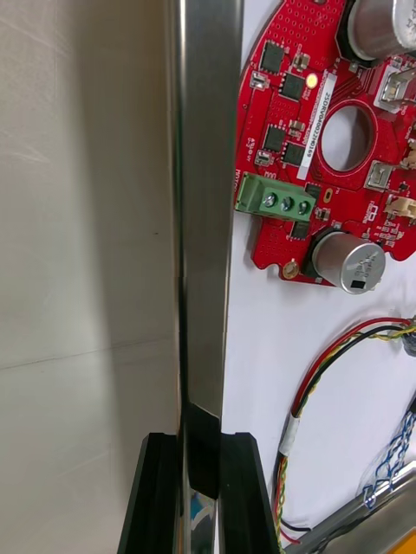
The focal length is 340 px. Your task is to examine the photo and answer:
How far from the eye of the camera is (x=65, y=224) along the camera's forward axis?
10.5cm

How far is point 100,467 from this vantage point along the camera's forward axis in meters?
0.153

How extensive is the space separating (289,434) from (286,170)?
15.4 centimetres

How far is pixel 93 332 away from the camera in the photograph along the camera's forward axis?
0.124 m

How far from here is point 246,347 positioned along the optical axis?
0.164m

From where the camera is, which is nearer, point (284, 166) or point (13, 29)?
point (13, 29)

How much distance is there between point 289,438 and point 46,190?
0.617 ft

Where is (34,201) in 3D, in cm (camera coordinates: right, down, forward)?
(-4.9, -2.2, 9.9)

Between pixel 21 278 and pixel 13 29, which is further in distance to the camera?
pixel 21 278

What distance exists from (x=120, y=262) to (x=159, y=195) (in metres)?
0.026

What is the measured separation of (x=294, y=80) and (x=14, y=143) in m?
0.093

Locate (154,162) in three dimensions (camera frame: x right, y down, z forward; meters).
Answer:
(-0.015, -0.036, 0.108)

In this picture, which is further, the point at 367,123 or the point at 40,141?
the point at 367,123

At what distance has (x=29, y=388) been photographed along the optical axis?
0.123 meters

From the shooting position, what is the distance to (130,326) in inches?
5.09

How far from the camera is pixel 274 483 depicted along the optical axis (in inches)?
8.77

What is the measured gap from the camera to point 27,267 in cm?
10.6

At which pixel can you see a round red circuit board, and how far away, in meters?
(330, 146), 0.137 meters
